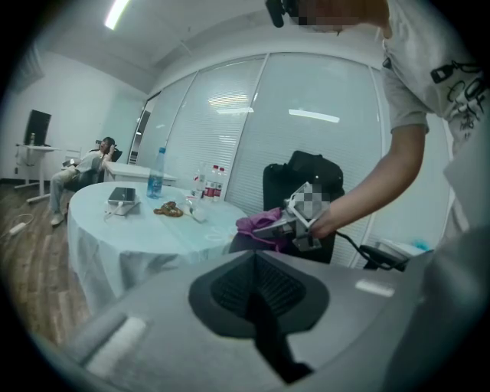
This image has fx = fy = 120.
Less than 47 centimetres between the lens and the cloth located at (260, 224)? Write 1 for yes and 0 for no. -> 1
Less than 62 centimetres between the lens and pixel (201, 93)? Write 1 for yes and 0 for no. -> 0
Less than 33 centimetres between the lens and pixel (308, 180)? Write 1 for yes and 0 for no. -> 0
Less than 20 centimetres between the lens and pixel (187, 201)? Write 1 for yes and 0 for no. -> 0
